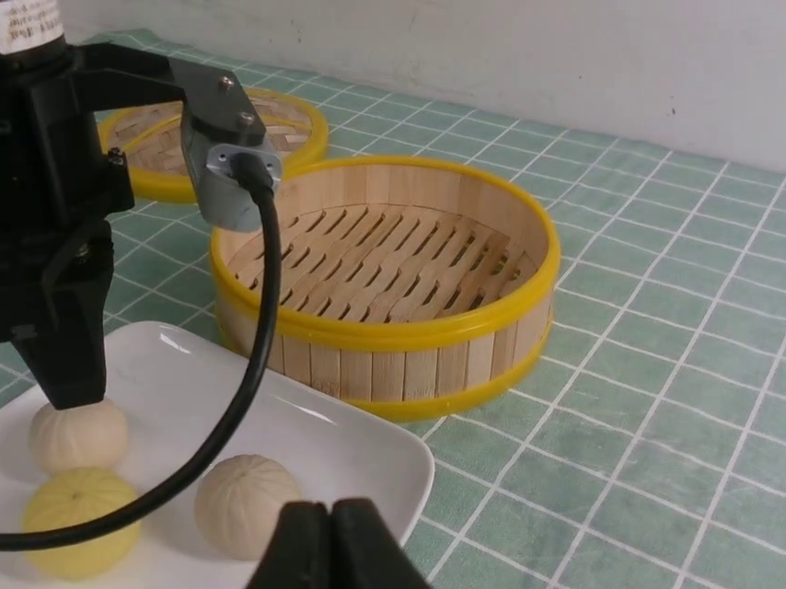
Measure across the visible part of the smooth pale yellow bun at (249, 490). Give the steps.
Real size ≈ 4.9 cm
Edge pixels: (213, 545), (271, 459)
Size in pixels = √((271 − 213)² + (545 − 459)²) = 104 px
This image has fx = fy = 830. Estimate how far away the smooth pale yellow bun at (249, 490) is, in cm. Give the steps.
Distance from the camera = focal length × real size / size in pixels = 830 × 4.9 / 104 = 39.1 cm
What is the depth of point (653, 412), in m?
0.498
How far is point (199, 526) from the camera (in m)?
0.406
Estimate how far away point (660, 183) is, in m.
0.730
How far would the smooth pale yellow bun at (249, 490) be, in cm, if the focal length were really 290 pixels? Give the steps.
Distance from the camera = focal length × real size / size in pixels = 290 × 4.9 / 104 = 13.7 cm
